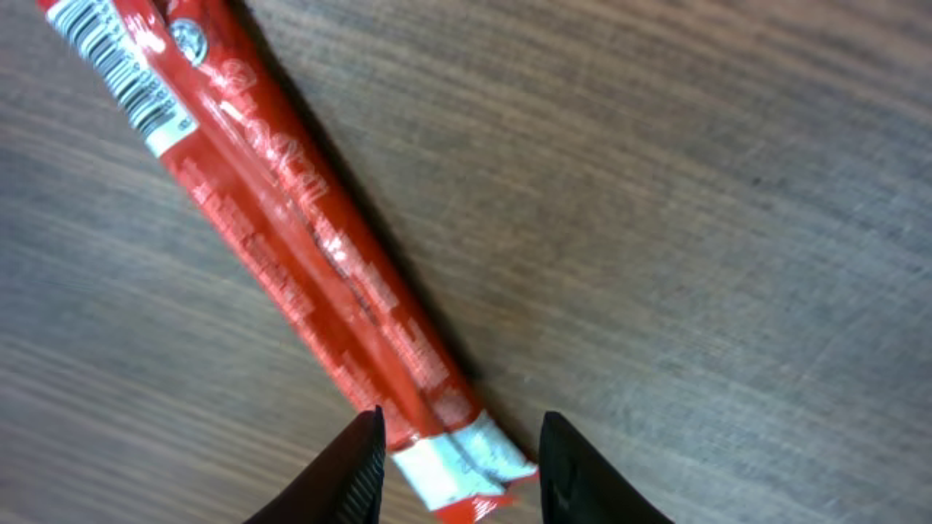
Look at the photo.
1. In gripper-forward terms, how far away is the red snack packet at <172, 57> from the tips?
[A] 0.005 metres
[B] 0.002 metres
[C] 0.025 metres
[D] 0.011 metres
[C] 0.025 metres
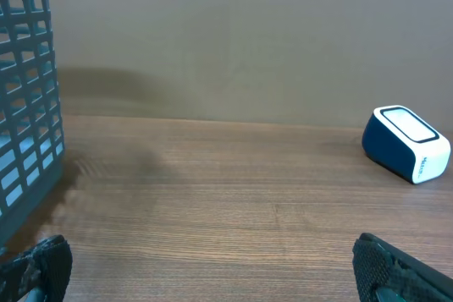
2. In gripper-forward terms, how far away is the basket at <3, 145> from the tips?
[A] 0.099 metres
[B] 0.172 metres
[B] 0.172 metres
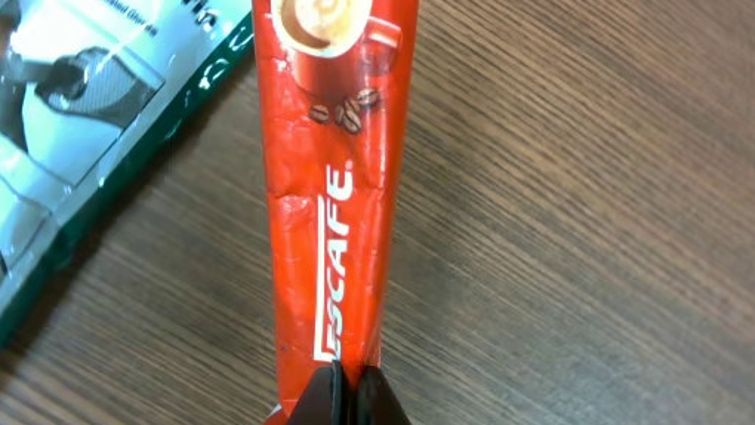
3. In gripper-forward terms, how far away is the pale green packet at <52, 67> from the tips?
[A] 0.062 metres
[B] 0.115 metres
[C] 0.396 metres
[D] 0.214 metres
[A] 0.062 metres
